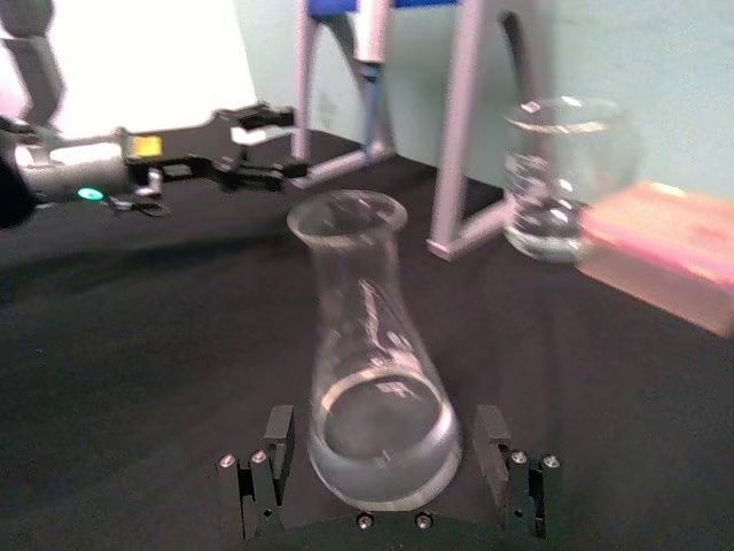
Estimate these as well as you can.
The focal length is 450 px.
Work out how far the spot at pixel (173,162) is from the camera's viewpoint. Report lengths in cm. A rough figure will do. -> 37 cm
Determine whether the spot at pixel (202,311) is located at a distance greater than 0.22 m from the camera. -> yes
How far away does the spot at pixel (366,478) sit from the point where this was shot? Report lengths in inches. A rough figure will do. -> 8 in
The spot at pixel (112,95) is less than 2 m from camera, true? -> yes
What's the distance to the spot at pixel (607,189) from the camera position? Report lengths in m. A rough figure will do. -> 0.37 m
